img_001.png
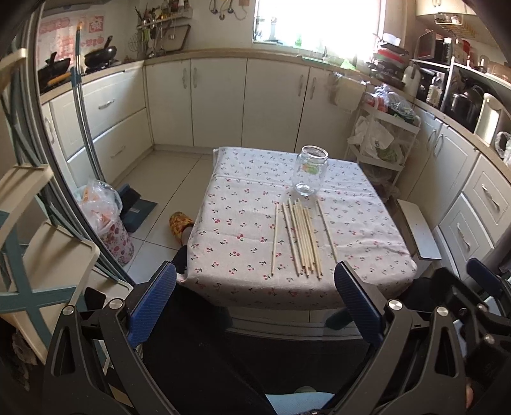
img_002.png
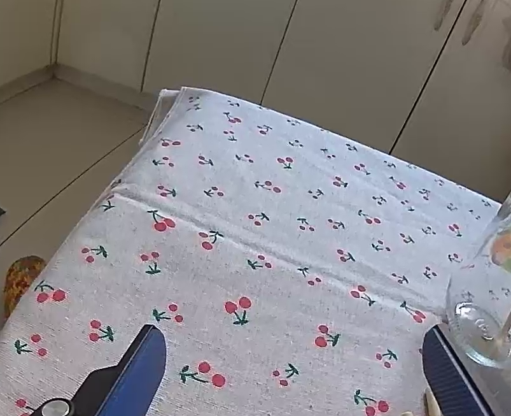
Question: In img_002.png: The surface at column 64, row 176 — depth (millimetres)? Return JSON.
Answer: {"value_mm": 877}

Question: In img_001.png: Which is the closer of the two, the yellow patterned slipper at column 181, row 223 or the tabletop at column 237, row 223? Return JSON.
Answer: {"value": "tabletop"}

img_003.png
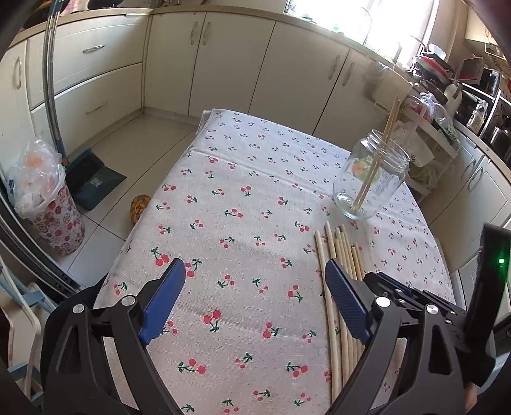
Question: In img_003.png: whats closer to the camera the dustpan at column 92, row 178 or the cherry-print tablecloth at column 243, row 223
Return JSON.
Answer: {"value": "cherry-print tablecloth"}

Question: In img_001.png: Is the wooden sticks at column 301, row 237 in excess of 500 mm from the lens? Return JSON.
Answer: {"value": false}

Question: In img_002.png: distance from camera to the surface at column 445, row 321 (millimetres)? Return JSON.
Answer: {"value_mm": 223}

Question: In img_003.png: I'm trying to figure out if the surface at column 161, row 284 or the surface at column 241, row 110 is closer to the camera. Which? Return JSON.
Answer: {"value": "surface at column 161, row 284"}

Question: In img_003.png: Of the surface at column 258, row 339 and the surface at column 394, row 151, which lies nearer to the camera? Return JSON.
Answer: {"value": "surface at column 258, row 339"}

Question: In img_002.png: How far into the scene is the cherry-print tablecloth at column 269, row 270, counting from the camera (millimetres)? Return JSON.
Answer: {"value_mm": 216}

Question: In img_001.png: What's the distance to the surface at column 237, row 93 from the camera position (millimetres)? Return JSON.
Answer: {"value_mm": 1098}

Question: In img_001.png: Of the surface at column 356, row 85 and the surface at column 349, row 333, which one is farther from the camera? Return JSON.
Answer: {"value": "surface at column 356, row 85"}

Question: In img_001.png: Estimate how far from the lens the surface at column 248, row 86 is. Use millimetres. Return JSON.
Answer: {"value_mm": 1055}

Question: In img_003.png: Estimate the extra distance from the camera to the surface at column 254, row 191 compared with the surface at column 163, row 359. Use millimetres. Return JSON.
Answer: {"value_mm": 148}

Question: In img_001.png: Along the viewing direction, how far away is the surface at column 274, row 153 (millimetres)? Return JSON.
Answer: {"value_mm": 684}

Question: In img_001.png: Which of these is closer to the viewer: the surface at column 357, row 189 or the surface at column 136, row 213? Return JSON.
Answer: {"value": "surface at column 357, row 189"}

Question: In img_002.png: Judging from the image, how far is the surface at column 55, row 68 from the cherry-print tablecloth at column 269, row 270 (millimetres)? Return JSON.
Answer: {"value_mm": 1310}

